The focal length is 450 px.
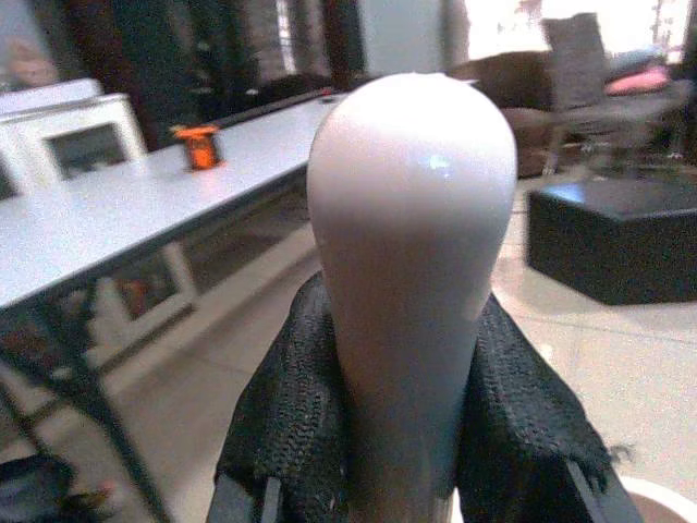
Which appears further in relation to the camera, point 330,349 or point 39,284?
point 39,284

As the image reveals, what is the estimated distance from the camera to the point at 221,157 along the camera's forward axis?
3.159ft

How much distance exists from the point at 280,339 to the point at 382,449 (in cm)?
2.3

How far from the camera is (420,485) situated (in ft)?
0.230

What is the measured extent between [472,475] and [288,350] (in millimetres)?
34

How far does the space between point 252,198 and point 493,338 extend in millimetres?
722

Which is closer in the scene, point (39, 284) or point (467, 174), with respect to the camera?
point (467, 174)

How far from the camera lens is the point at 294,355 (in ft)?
0.210

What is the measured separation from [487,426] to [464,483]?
0.015 metres

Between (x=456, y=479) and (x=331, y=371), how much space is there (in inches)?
1.23

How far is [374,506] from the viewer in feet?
0.245

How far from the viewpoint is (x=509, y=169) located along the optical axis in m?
0.061

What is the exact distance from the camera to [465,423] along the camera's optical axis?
68 millimetres

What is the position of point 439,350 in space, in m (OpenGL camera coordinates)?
(0.011, -0.011, -0.056)

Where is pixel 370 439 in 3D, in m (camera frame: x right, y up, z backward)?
(0.003, -0.026, -0.066)

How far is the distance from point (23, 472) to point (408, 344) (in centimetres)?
115.4

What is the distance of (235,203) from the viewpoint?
72.2 cm

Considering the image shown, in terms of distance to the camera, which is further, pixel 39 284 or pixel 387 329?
pixel 39 284

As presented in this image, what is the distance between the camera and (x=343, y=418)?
63mm

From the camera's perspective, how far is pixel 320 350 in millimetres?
64

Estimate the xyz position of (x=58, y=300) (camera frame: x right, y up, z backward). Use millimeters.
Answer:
(-363, -45, -543)
